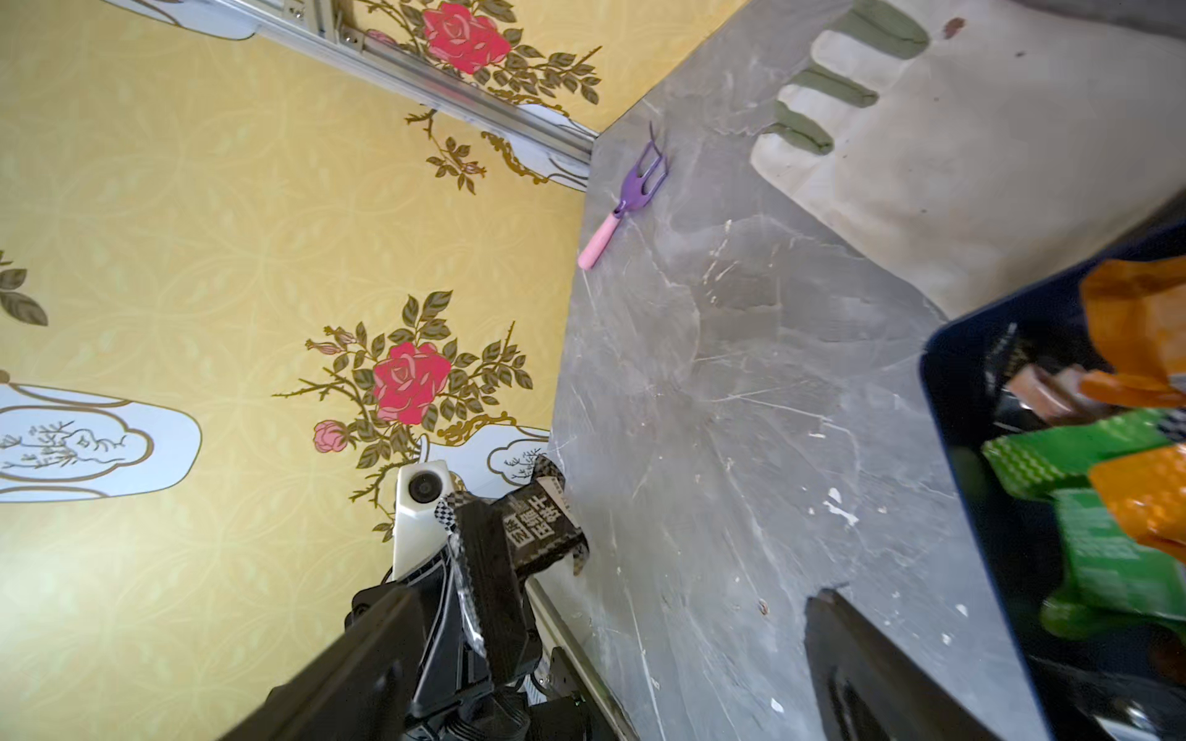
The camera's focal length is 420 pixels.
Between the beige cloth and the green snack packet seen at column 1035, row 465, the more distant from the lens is the beige cloth.
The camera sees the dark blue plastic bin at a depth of 7 in.
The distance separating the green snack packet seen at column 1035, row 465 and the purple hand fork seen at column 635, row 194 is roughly 19 in.
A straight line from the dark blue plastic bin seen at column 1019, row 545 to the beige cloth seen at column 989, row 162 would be 7 in long.
